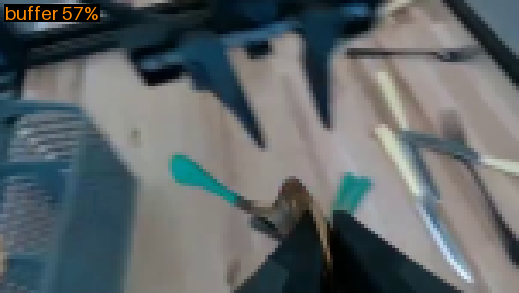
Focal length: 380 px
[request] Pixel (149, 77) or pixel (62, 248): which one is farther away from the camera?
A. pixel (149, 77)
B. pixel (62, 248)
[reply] B
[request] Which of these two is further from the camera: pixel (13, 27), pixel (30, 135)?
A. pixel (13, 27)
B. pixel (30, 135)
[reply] A
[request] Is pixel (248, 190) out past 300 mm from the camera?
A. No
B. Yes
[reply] B
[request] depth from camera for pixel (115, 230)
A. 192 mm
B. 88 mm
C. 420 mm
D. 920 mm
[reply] C
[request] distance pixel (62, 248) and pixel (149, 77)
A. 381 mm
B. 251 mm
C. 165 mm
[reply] C
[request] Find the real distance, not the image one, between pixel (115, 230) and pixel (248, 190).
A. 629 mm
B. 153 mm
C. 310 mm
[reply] B
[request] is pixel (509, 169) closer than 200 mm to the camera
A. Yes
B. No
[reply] B
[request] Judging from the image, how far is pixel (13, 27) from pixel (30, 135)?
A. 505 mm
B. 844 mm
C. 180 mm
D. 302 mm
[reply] D
